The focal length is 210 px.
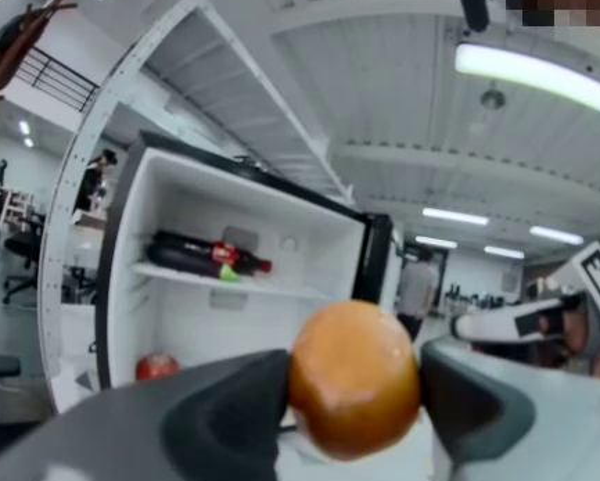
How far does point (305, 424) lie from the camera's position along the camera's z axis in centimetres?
7.2

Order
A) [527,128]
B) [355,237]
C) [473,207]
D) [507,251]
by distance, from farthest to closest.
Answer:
[507,251] > [473,207] > [527,128] > [355,237]

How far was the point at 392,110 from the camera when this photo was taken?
1891mm

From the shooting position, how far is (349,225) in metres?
0.397

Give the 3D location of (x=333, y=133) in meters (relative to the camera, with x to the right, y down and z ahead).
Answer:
(0.381, -1.383, 2.521)

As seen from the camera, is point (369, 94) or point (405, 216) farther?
point (405, 216)

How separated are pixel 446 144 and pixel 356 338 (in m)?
2.875

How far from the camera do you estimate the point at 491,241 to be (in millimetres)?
3974

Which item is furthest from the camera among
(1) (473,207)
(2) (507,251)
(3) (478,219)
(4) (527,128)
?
(2) (507,251)

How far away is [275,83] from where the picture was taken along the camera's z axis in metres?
1.751

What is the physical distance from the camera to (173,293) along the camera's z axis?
45.0 centimetres

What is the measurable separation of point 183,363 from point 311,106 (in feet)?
7.513

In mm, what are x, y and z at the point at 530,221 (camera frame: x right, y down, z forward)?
(4581, -454, 2637)

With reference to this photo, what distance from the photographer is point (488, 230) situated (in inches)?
149.75

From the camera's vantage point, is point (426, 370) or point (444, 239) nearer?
point (426, 370)

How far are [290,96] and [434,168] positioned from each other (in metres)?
2.212

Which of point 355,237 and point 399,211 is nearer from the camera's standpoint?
point 355,237

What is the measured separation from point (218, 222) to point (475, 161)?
2916 mm

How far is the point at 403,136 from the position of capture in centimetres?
222.0

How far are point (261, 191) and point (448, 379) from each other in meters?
0.317

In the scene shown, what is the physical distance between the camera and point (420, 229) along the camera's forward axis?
188.99 inches

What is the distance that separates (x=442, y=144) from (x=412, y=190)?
1.536 meters

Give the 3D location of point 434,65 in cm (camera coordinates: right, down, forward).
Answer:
(99.6, -146.5, 118.2)
